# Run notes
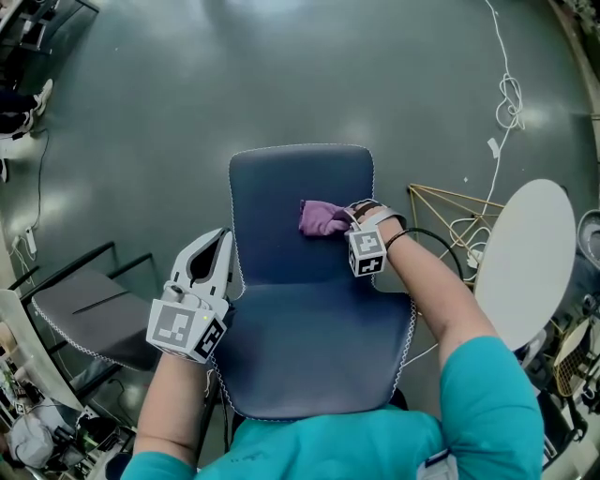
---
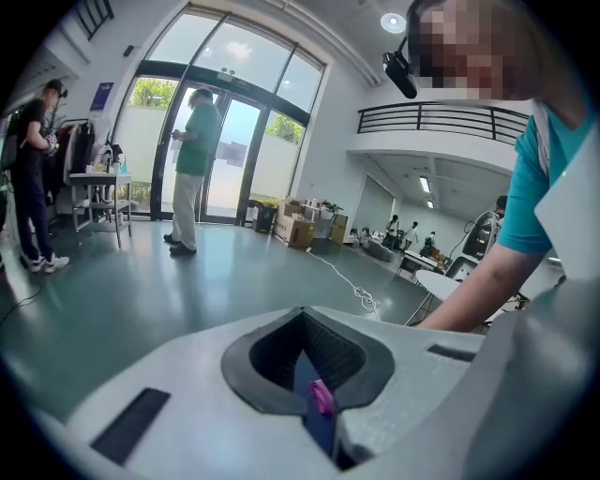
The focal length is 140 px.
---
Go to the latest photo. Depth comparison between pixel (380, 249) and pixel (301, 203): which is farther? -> pixel (380, 249)
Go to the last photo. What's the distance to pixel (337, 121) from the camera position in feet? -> about 9.3 feet
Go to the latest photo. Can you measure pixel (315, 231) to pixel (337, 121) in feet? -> about 9.2 feet
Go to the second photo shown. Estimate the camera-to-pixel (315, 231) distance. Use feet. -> about 11.5 feet
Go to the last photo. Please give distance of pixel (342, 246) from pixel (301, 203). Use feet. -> about 5.1 feet
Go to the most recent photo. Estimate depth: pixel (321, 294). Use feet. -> about 4.5 feet
